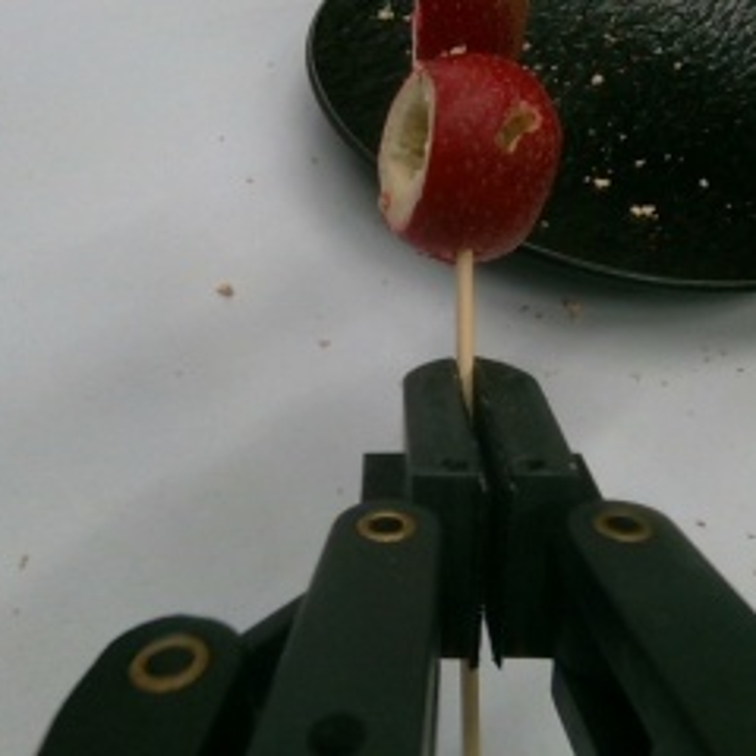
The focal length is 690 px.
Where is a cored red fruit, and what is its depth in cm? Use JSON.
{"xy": [470, 146], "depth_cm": 8.0}
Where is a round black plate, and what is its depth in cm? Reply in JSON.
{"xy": [738, 181], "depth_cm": 22.4}
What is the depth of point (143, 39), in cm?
25.9
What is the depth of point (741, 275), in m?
0.179
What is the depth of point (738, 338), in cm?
19.6
